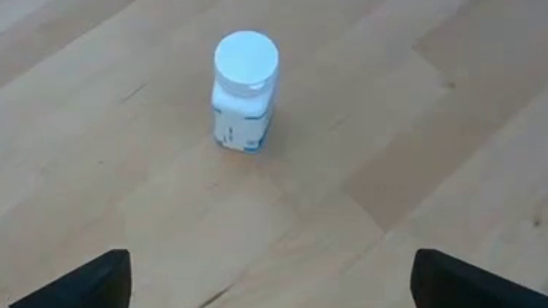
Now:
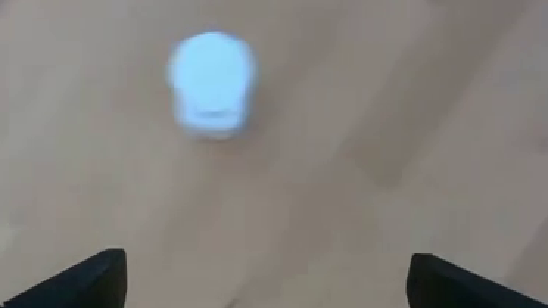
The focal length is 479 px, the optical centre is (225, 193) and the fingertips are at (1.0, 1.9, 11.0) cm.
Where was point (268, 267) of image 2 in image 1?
[260, 270]
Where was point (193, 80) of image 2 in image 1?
[231, 59]
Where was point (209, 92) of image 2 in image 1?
[242, 70]
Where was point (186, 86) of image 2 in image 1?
[224, 65]
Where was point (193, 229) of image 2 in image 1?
[197, 223]
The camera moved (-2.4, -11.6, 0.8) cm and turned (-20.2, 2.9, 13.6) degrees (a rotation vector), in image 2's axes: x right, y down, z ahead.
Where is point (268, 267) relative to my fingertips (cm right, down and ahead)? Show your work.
Same point in image 1: (260, 270)
Lens distortion: small
With the camera's turn undone = (260, 270) rotated by (20.2, -2.9, -13.6) degrees = (233, 93)
Shift in y = 93 - 267 = -174 px
Pixels from centre = 93 - 193 = -100 px
Depth = (focal length * move down - pixels from centre * move ahead) / shift = (479 * (-11.6) - (-100) * 0.8) / (-174) = (-5556.4 - (-80)) / (-174) = -5476.4 / (-174) = 31.5 cm
Right of the camera = (x - centre x) * depth / focal length = (268 - 225) * 31.5 / 479 = 2.8 cm
Down from the camera = (y - centre y) * depth / focal length = (267 - 193) * 31.5 / 479 = 4.9 cm
From the fingertips = (right, down, depth) - fingertips = (2.8, 4.9, 31.5) - (1.0, 1.9, 11.0) = (1.8, 3.0, 20.5) cm
Would the fingertips close on that exact spot? no
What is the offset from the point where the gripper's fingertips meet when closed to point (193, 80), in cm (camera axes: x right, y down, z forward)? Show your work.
Same point in image 1: (231, 59)
Lens distortion: small
With the camera's turn undone = (231, 59) rotated by (20.2, -2.9, -13.6) degrees = (145, -145)
Shift in y = -145 - 80 = -225 px
Pixels from centre = -145 - 193 = -338 px
Depth = (focal length * move down - pixels from centre * move ahead) / shift = (479 * (-11.6) - (-338) * 0.8) / (-225) = (-5556.4 - (-270.4)) / (-225) = -5286 / (-225) = 23.5 cm
Right of the camera = (x - centre x) * depth / focal length = (193 - 225) * 23.5 / 479 = -1.6 cm
Down from the camera = (y - centre y) * depth / focal length = (80 - 193) * 23.5 / 479 = -5.5 cm
From the fingertips = (right, down, depth) - fingertips = (-1.6, -5.5, 23.5) - (1.0, 1.9, 11.0) = (-2.6, -7.4, 12.5) cm
Would the fingertips close on that exact spot? no
